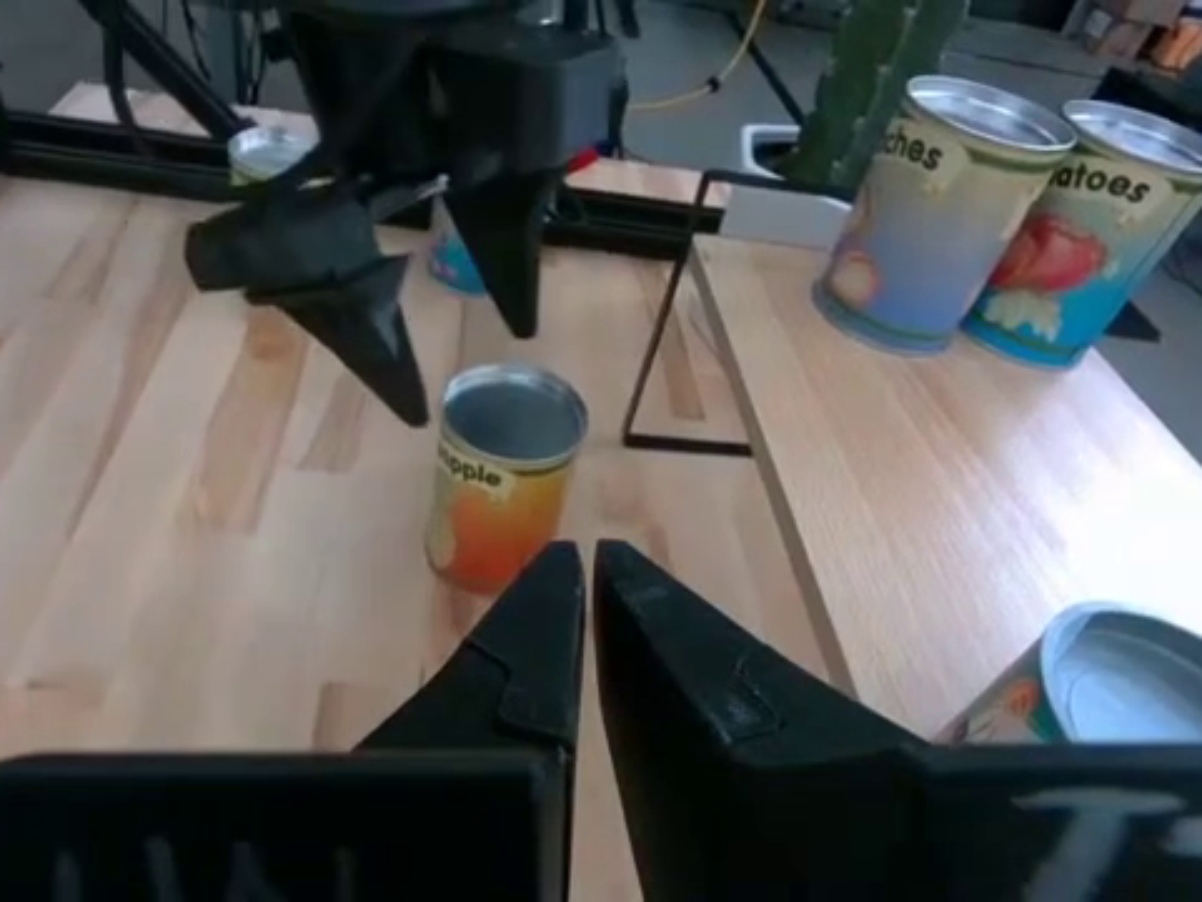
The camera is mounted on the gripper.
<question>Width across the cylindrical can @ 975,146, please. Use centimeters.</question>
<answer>6.1 cm</answer>
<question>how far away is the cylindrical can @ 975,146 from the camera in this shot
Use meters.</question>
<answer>0.306 m</answer>
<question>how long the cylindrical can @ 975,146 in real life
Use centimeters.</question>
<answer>11.1 cm</answer>
